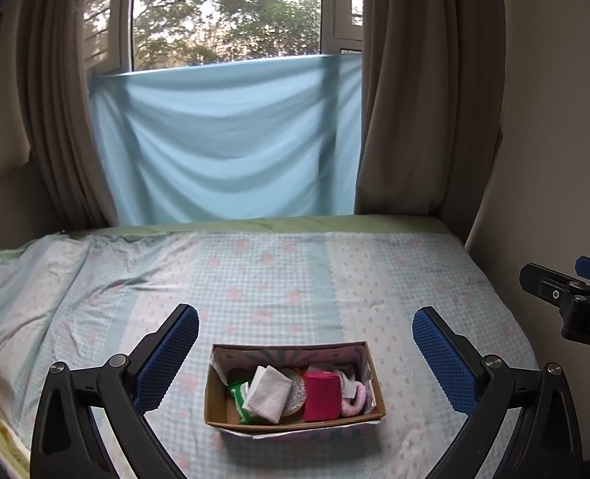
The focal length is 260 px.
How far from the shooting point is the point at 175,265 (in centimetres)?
84.9

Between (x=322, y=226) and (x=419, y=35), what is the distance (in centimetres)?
82.3

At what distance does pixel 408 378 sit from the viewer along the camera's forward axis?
19.73 inches

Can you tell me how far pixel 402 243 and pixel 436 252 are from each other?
14.1cm

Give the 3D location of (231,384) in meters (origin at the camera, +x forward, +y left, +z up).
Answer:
(0.495, 0.146, -0.325)

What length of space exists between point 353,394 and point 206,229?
0.84m

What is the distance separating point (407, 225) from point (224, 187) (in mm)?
844

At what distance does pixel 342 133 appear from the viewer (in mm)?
1031

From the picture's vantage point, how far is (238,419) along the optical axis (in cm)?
43.8

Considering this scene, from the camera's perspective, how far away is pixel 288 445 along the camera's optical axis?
1.296 ft

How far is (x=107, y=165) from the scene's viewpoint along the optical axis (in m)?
1.00

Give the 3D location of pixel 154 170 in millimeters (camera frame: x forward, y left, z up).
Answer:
(1076, 686, 330)

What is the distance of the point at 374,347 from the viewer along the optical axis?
1.919 feet

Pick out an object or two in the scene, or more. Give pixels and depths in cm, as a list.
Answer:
- green packet [238, 400]: 44.3 cm
- magenta rectangular pouch [322, 395]: 44.8 cm
- pale blue checked bedsheet [265, 288]: 76.6 cm
- open brown cardboard box [294, 427]: 35.9 cm
- white folded textured cloth [267, 393]: 43.6 cm

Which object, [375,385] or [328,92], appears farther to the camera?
[328,92]

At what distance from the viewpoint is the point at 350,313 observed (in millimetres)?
680

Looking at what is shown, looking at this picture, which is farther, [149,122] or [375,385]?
[149,122]

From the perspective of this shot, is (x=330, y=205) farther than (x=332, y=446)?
Yes
